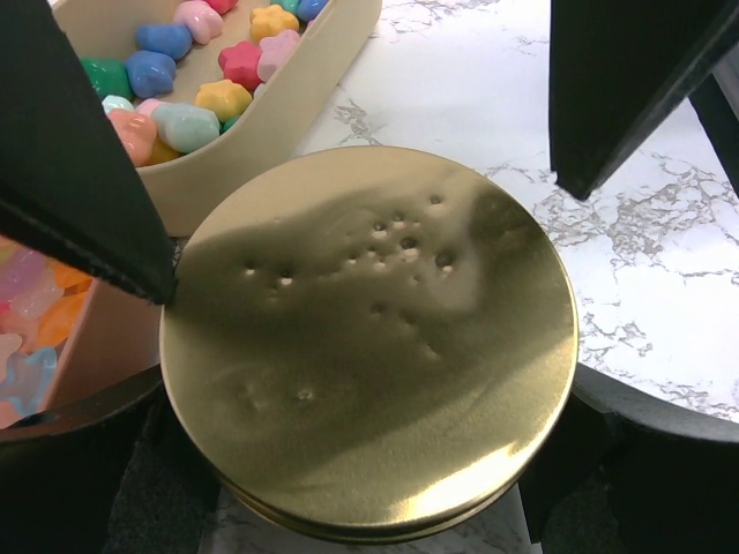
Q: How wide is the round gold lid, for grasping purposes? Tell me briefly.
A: 77mm wide.
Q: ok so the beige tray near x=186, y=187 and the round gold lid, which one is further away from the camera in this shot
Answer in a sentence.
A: The beige tray is the farther one.
